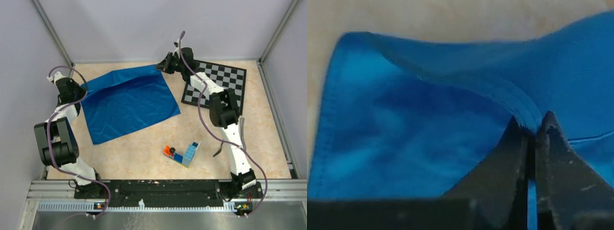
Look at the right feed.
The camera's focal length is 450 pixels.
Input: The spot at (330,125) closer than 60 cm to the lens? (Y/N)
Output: Y.
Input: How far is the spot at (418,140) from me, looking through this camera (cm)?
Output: Around 25.3 cm.
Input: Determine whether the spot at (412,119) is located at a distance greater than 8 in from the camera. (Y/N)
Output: Y.
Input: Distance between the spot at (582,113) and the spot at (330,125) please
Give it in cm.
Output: Around 12.7 cm.
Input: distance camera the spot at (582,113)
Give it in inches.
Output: Around 7.4 in.
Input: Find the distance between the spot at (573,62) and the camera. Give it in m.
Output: Around 0.182 m.
